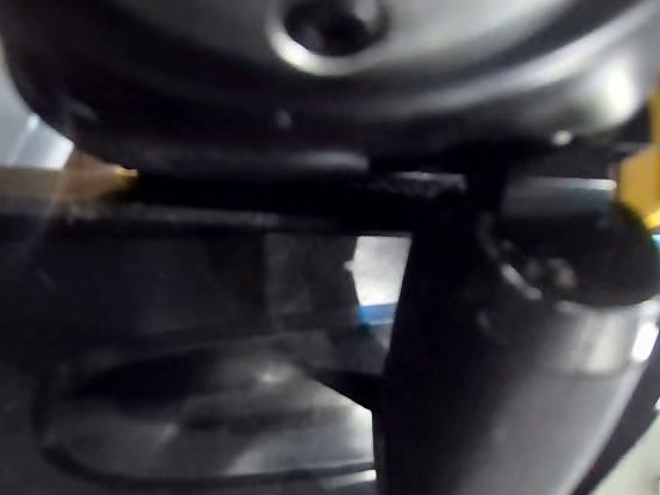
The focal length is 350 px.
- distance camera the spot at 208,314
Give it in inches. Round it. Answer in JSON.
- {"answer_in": 4}
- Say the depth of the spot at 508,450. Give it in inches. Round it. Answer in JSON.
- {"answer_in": 2}
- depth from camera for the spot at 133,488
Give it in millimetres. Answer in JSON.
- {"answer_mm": 122}
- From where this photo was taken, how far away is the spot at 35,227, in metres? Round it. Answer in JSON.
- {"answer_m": 0.08}
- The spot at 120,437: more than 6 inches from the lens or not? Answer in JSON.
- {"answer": false}
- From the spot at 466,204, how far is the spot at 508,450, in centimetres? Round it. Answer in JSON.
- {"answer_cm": 4}
